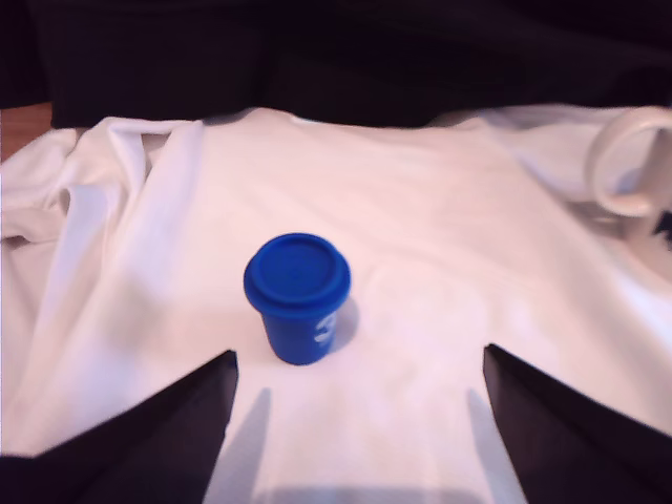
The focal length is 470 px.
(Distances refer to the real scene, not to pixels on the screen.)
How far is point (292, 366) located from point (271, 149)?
0.145 metres

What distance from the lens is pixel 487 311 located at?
19.1 cm

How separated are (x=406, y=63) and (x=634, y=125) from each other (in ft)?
0.394

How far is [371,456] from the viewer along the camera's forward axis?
148mm

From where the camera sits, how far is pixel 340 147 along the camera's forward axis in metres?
0.277

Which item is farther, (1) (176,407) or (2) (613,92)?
(2) (613,92)

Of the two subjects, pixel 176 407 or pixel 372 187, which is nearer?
pixel 176 407

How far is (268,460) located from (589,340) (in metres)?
0.125

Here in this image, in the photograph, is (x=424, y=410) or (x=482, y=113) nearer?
(x=424, y=410)

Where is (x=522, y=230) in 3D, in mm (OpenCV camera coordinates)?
(87, -9, 226)

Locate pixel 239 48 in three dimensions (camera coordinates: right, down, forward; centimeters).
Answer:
(-5.4, -10.9, 25.8)

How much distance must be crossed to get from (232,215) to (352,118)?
0.106 meters

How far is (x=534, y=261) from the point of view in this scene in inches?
8.31

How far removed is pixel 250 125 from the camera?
29.0cm

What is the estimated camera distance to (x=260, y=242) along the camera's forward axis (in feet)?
0.715

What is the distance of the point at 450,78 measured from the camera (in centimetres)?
26.7

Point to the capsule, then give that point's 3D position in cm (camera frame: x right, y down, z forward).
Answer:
(298, 296), at (-1.1, 1.3, 13.3)

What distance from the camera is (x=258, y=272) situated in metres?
0.138
